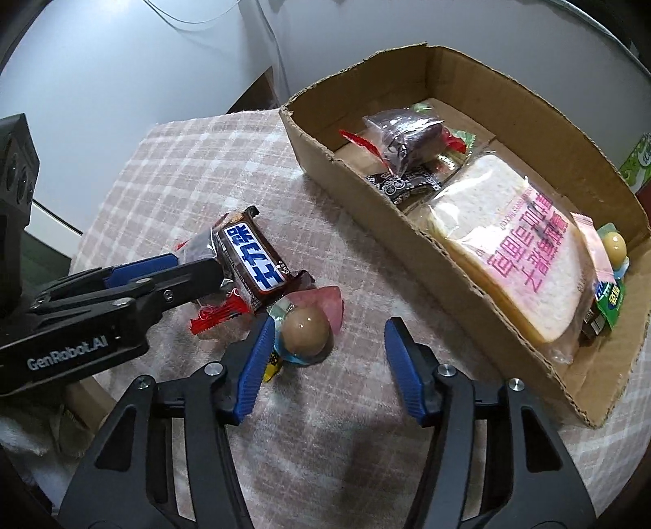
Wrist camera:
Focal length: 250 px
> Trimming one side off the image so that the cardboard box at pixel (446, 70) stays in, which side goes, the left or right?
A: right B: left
B
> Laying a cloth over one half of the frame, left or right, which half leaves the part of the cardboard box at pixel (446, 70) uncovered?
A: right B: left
B
